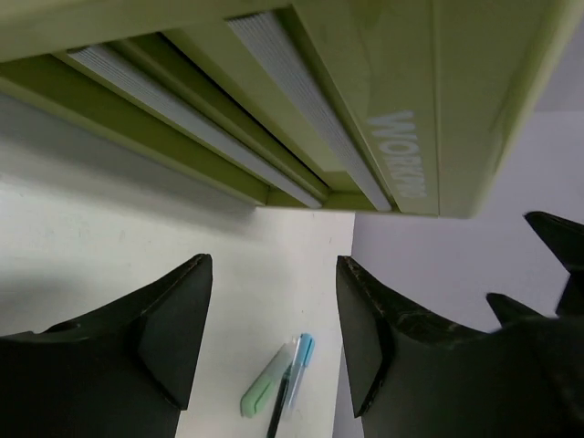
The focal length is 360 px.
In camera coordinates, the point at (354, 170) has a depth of 20.5 centimetres.
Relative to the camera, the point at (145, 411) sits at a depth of 8.2 centimetres.
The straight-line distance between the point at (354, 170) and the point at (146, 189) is 13.6 centimetres.
